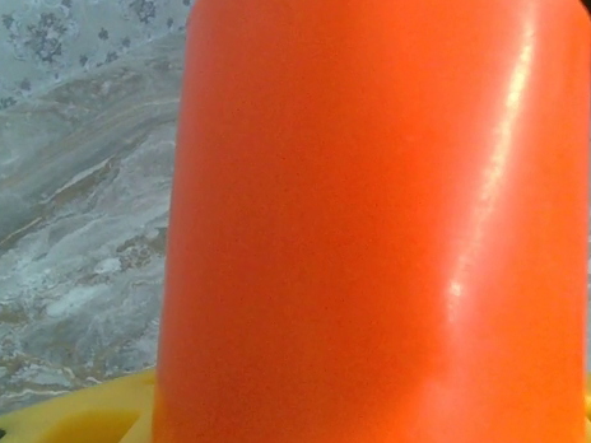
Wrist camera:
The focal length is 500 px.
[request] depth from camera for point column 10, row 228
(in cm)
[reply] 38.3 centimeters
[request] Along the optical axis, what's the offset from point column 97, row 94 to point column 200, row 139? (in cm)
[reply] -43.3 centimeters
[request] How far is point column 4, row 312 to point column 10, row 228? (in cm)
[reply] 7.0 centimeters
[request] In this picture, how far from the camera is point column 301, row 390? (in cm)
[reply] 4.8 centimeters
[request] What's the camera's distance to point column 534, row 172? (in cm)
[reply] 4.8 centimeters
